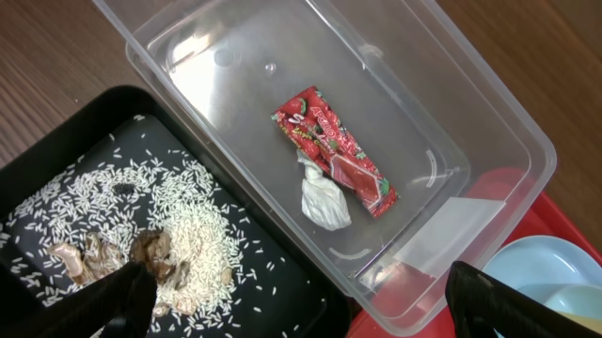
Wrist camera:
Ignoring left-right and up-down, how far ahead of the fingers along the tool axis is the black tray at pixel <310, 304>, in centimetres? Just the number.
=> 12.6
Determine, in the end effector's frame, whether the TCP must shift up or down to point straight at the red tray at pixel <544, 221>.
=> down
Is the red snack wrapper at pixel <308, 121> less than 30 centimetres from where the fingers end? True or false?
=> true
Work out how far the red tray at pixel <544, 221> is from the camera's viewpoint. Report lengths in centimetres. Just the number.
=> 33.7
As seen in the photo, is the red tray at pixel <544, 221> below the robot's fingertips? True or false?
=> false
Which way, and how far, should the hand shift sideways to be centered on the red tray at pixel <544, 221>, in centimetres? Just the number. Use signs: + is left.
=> -27.1
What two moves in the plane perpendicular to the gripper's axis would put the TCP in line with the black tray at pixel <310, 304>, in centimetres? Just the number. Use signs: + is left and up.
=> (-0.9, -16.3)
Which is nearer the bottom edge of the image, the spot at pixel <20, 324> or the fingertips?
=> the spot at pixel <20, 324>
